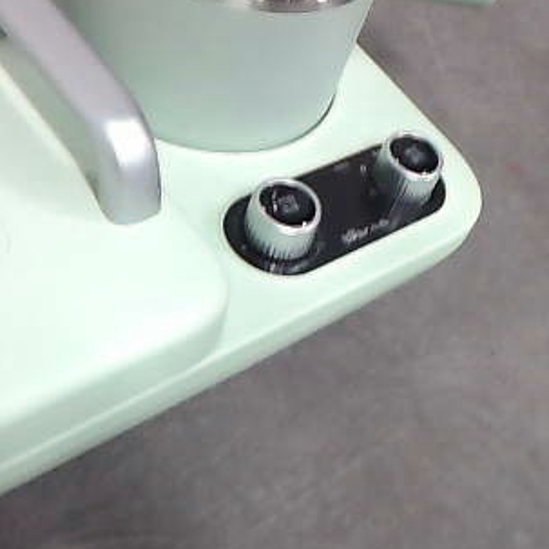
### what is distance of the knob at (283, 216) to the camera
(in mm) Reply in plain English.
The knob at (283, 216) appears at a camera distance of 369 mm.

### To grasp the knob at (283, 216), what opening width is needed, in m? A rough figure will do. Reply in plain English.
A grasp on the knob at (283, 216) requires a jaw opening of about 0.03 m.

